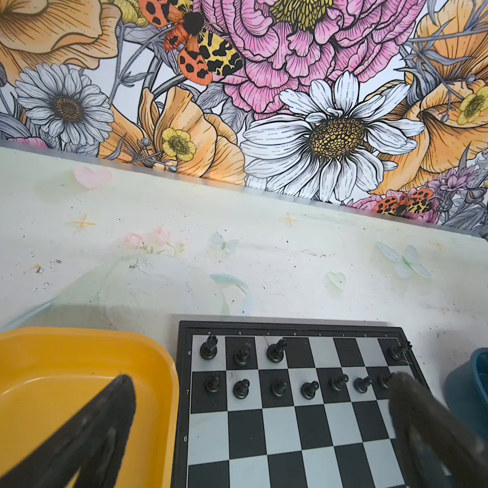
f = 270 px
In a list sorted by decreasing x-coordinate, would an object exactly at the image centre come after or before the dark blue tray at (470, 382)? After
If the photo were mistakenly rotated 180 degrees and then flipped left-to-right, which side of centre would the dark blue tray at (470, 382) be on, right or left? Right
